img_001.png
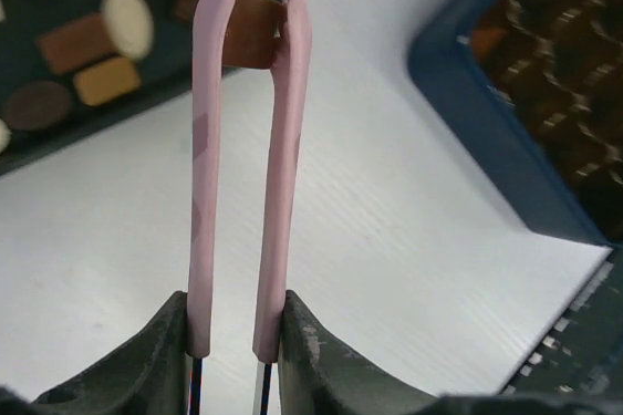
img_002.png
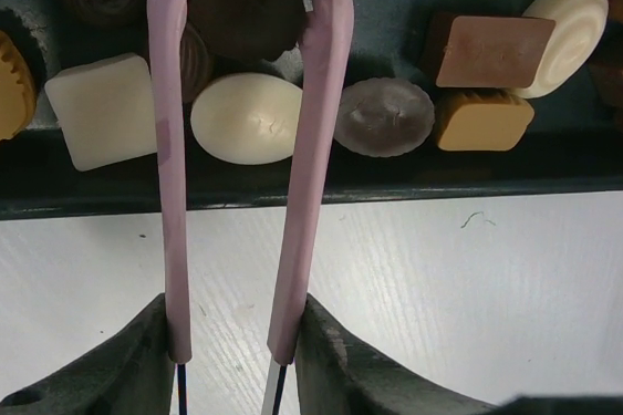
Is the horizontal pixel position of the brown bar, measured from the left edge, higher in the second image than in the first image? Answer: yes
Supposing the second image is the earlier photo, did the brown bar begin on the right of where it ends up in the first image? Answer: yes
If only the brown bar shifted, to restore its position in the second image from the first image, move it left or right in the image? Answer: right
